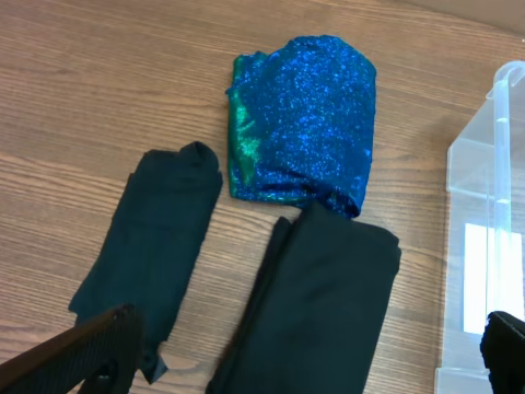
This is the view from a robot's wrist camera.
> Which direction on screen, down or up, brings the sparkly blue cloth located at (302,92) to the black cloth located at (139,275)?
down
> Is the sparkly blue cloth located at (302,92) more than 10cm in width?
yes
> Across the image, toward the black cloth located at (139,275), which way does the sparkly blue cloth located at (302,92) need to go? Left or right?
left
